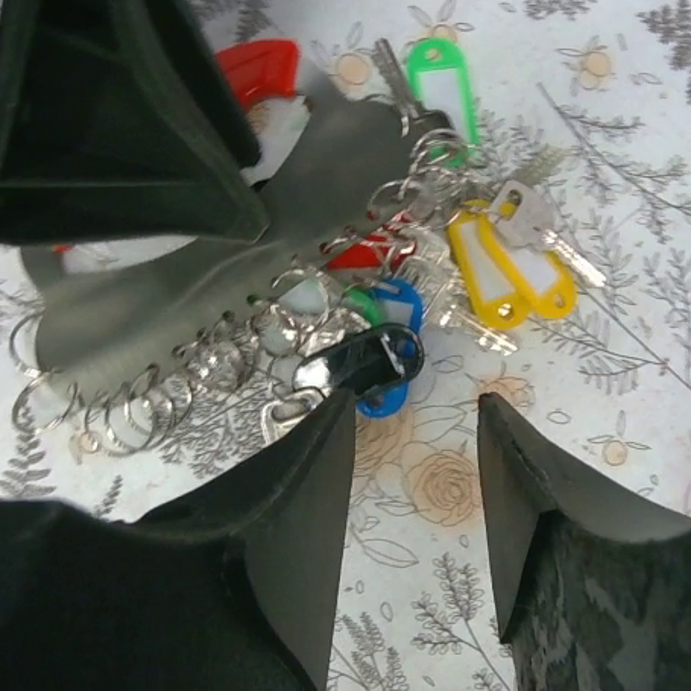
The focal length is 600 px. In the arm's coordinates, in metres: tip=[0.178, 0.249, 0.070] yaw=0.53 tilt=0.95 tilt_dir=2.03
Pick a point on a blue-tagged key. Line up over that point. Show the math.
Blue-tagged key: pixel (401, 304)
Spot straight below the gripper: (401, 399)
Gap right in the picture ≈ 0.000 m
Gap up in the picture ≈ 0.034 m
Picture right, in the arm's axes = (cos(yaw), sin(yaw)) = (cos(0.53), sin(0.53)) = (0.863, 0.506)
Picture up, in the arm's axes = (-sin(yaw), cos(yaw)) = (-0.506, 0.863)
Move = gap right × picture right + gap up × picture up = 0.000 × (0.863, 0.506) + 0.034 × (-0.506, 0.863) = (-0.017, 0.029) m
Target = tip + move = (0.178, 0.249) + (-0.017, 0.029) = (0.161, 0.278) m
Length of the move = √((-0.017)² + 0.029²) = 0.034 m
Lined up before moving (within 0.02 m)? 0.034 ≥ 0.02, so no
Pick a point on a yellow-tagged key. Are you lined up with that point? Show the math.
Yellow-tagged key: pixel (498, 304)
Spot straight below the gripper: (401, 399)
Gap right in the picture ≈ 0.035 m
Gap up in the picture ≈ 0.034 m
Picture right, in the arm's axes = (cos(yaw), sin(yaw)) = (cos(0.53), sin(0.53)) = (0.863, 0.506)
Picture up, in the arm's axes = (-sin(yaw), cos(yaw)) = (-0.506, 0.863)
Move = gap right × picture right + gap up × picture up = 0.035 × (0.863, 0.506) + 0.034 × (-0.506, 0.863) = (0.013, 0.047) m
Target = tip + move = (0.178, 0.249) + (0.013, 0.047) = (0.191, 0.296) m
Length of the move = √(0.013² + 0.047²) = 0.049 m
Lined up (within 0.02 m)? 0.049 ≥ 0.02, so no
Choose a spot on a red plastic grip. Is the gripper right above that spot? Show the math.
Red plastic grip: pixel (258, 69)
Spot straight below the gripper: (401, 399)
Gap right in the picture ≈ -0.050 m
Gap up in the picture ≈ 0.116 m
Picture right, in the arm's axes = (cos(yaw), sin(yaw)) = (cos(0.53), sin(0.53)) = (0.863, 0.506)
Picture up, in the arm's axes = (-sin(yaw), cos(yaw)) = (-0.506, 0.863)
Move = gap right × picture right + gap up × picture up = -0.050 × (0.863, 0.506) + 0.116 × (-0.506, 0.863) = (-0.102, 0.075) m
Target = tip + move = (0.178, 0.249) + (-0.102, 0.075) = (0.076, 0.324) m
Length of the move = √((-0.102)² + 0.075²) = 0.127 m
Lined up (within 0.02 m)? 0.127 ≥ 0.02, so no
